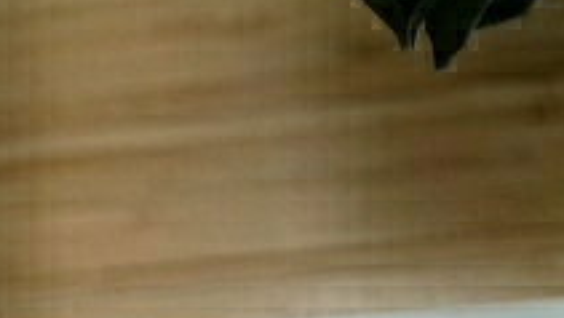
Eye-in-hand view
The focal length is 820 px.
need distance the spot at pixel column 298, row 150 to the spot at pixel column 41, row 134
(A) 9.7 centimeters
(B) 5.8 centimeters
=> A
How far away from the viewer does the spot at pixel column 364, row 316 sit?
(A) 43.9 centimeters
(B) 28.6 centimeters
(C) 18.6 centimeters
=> B
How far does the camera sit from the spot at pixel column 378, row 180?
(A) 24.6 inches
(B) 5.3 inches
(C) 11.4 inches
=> C
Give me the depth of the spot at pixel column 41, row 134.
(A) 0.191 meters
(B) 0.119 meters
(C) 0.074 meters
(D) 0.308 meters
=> D
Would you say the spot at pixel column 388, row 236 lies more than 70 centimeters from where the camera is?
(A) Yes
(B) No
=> B
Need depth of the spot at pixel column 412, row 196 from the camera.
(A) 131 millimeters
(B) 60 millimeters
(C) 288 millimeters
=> C
